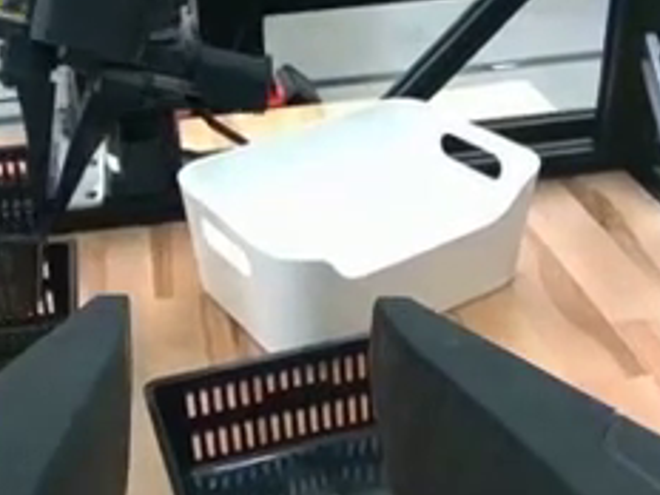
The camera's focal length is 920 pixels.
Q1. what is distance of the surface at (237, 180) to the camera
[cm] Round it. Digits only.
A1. 62

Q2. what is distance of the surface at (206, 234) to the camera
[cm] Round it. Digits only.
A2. 57

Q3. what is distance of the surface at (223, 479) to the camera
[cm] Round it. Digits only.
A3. 48

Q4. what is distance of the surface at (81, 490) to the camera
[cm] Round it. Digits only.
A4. 7

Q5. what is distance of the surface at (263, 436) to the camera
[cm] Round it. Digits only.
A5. 49

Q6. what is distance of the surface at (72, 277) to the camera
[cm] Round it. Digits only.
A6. 53

